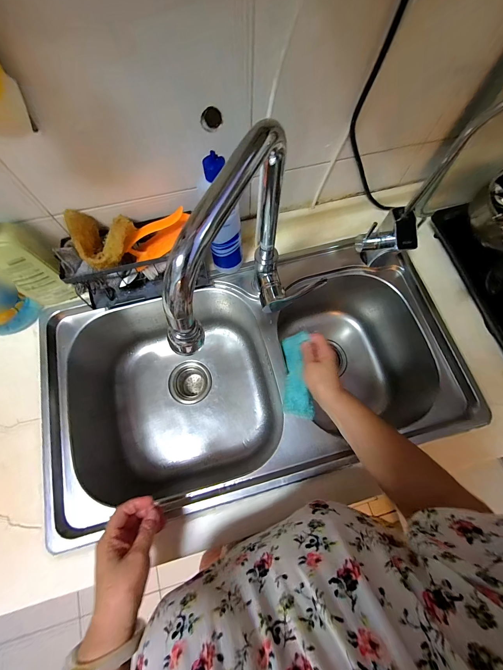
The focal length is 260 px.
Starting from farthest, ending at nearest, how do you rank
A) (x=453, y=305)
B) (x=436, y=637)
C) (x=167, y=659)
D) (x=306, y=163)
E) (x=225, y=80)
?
(x=453, y=305)
(x=306, y=163)
(x=225, y=80)
(x=167, y=659)
(x=436, y=637)

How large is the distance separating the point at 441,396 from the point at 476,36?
21.83 inches

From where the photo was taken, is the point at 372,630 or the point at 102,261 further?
the point at 102,261

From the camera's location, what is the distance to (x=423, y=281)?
56.2 cm

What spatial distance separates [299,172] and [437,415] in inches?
20.91

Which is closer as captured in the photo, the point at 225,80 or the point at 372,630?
the point at 372,630

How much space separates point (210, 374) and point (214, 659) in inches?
20.34

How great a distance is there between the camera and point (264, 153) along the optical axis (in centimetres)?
22.7

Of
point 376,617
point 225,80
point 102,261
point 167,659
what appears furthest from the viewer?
point 102,261

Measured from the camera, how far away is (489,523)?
238mm

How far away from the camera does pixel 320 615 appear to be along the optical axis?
0.205 meters

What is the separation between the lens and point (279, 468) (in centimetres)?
44.6

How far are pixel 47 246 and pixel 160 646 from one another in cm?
56.1

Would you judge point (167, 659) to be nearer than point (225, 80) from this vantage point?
Yes

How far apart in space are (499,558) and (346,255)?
20.51 inches

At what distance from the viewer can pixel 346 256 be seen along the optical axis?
59.1cm

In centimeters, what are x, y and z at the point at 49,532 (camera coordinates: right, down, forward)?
(-31.3, 30.6, 39.6)

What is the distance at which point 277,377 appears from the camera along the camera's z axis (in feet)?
1.644

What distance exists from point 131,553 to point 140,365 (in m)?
0.445

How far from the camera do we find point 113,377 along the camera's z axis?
0.627 metres

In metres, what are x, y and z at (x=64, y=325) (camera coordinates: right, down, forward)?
(-0.370, -0.018, 0.515)

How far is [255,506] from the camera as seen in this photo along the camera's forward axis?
0.415m

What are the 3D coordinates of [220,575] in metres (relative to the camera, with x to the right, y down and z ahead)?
(-0.034, 0.263, 0.282)
